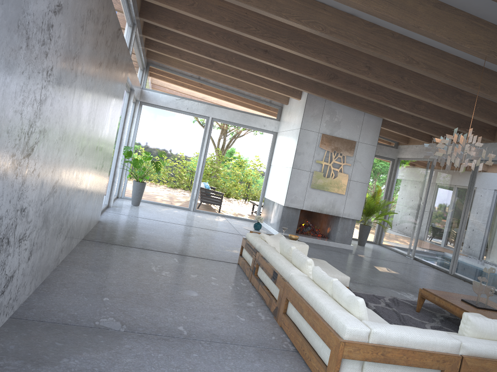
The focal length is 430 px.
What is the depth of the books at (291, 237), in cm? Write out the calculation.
Opposite edges: (286, 237), (298, 239)
Actual span ≈ 21.1 cm
Span in the image = √((298 - 286)² + (239 - 237)²) = 12 px
Distance from the camera = focal length · actual span / span in the image = 430 · 21.1 / 12 = 756.1 cm
